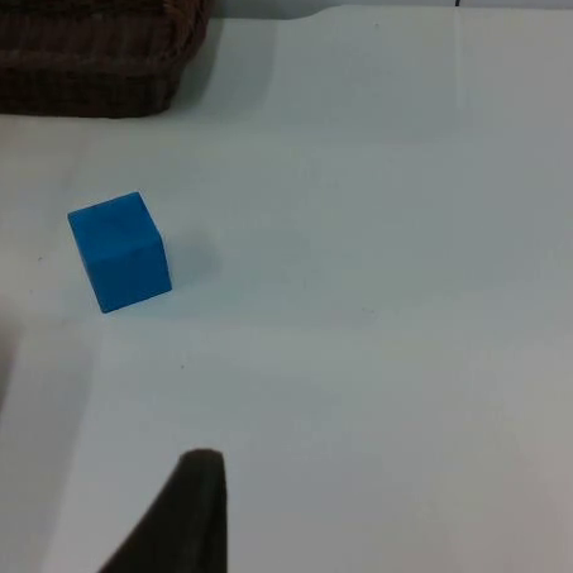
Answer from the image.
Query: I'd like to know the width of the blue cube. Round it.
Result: 5 centimetres
